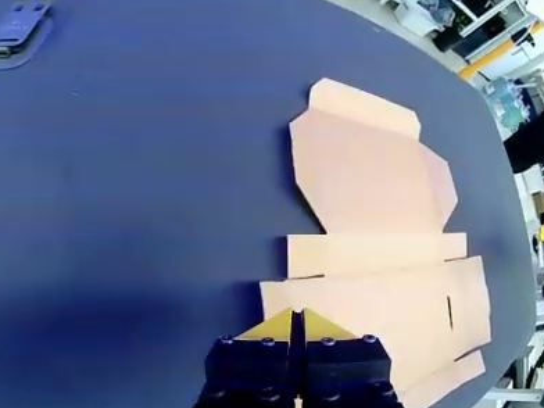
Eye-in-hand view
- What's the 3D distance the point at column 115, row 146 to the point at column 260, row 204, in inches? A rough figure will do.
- about 5 in
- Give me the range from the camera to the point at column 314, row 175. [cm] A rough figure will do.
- about 27 cm
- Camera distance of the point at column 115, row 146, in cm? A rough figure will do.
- about 21 cm
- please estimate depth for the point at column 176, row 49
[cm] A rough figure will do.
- about 26 cm
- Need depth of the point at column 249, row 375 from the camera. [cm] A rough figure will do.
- about 7 cm
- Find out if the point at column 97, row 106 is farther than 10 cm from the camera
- yes
